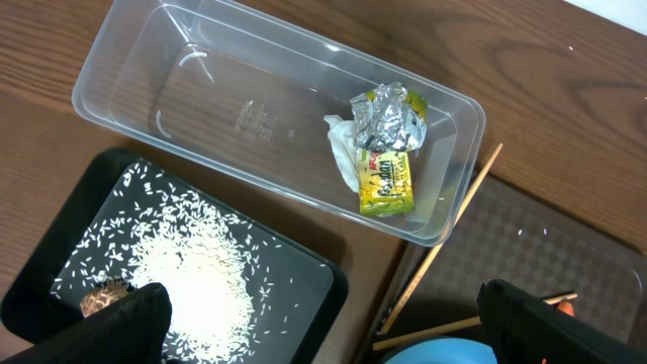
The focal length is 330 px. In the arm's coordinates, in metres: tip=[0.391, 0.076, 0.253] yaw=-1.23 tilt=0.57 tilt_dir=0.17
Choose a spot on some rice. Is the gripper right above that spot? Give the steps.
Rice: at (193, 273)
Where the gripper would land: (297, 240)
Gap right in the image ≈ -0.106 m
Gap up in the image ≈ -0.035 m
Image right, in the arm's axes = (cos(yaw), sin(yaw)) = (cos(-1.23), sin(-1.23)) = (0.334, -0.942)
Image up, in the arm's axes = (-sin(yaw), cos(yaw)) = (0.942, 0.334)
Move = gap right * image right + gap up * image up = -0.106 * (0.334, -0.942) + (-0.035) * (0.942, 0.334) = (-0.068, 0.088) m
Target = tip + move = (0.391, 0.076) + (-0.068, 0.088) = (0.323, 0.164) m
Distance to move = sqrt((-0.068)^2 + 0.088^2) = 0.111 m
Lined up (within 0.02 m)? 0.111 >= 0.02, so no
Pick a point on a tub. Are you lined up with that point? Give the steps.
Tub: at (153, 61)
Where the gripper would land: (297, 240)
Gap right in the image ≈ -0.147 m
Gap up in the image ≈ 0.176 m
Image right, in the arm's axes = (cos(yaw), sin(yaw)) = (cos(-1.23), sin(-1.23)) = (0.334, -0.942)
Image up, in the arm's axes = (-sin(yaw), cos(yaw)) = (0.942, 0.334)
Move = gap right * image right + gap up * image up = -0.147 * (0.334, -0.942) + 0.176 * (0.942, 0.334) = (0.117, 0.197) m
Target = tip + move = (0.391, 0.076) + (0.117, 0.197) = (0.508, 0.273) m
Distance to move = sqrt(0.117^2 + 0.197^2) = 0.229 m
Lined up (within 0.02 m)? 0.229 >= 0.02, so no
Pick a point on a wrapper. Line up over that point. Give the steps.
Wrapper: at (386, 163)
Where the gripper would land: (297, 240)
Gap right in the image ≈ 0.086 m
Gap up in the image ≈ 0.079 m
Image right, in the arm's axes = (cos(yaw), sin(yaw)) = (cos(-1.23), sin(-1.23)) = (0.334, -0.942)
Image up, in the arm's axes = (-sin(yaw), cos(yaw)) = (0.942, 0.334)
Move = gap right * image right + gap up * image up = 0.086 * (0.334, -0.942) + 0.079 * (0.942, 0.334) = (0.103, -0.055) m
Target = tip + move = (0.391, 0.076) + (0.103, -0.055) = (0.494, 0.021) m
Distance to move = sqrt(0.103^2 + (-0.055)^2) = 0.117 m
Lined up before the move (within 0.02 m)? 0.117 >= 0.02, so no
